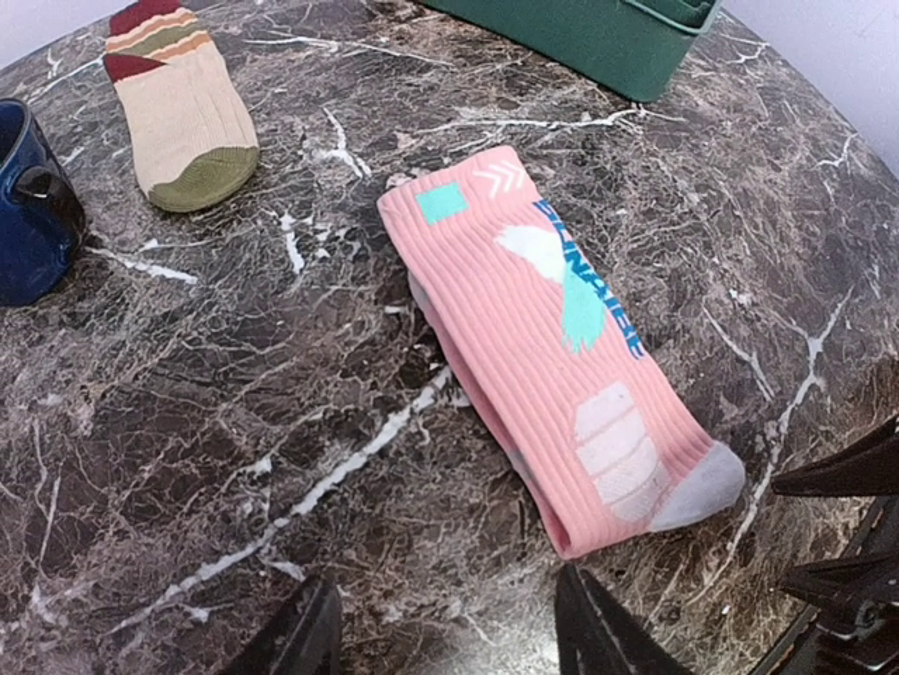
Q1. Taking the green tray at pixel [620, 42] as the fixed target, in which direction, right or left, must the sock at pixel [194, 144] travel within the frame?
A1. right

Q2. Which direction in the image, down or up, should the sock be moved toward the green tray at pixel [620, 42]?
A2. up

Q3. do the fingertips undershoot the sock when the gripper goes 50 cm forward? Yes or no?
A3. no

Q4. Would the gripper fingertips undershoot the green tray at pixel [620, 42] given a forward move of 40 cm? Yes or no?
A4. no

